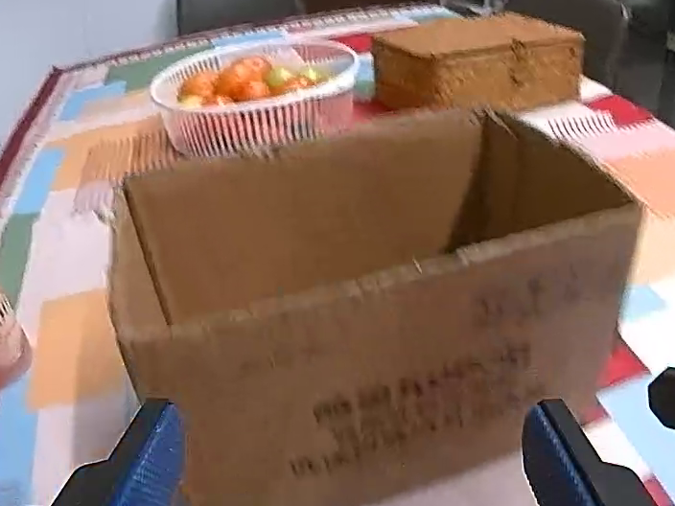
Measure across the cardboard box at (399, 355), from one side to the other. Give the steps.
Real span: about 19.7 cm
Edges: (344, 134), (431, 479)
Span in pixels = sqrt((431 - 344)^2 + (479 - 134)^2) = 356 px
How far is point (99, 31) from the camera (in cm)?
179.8
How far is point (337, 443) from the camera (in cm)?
25.3
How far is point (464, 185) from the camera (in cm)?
37.6
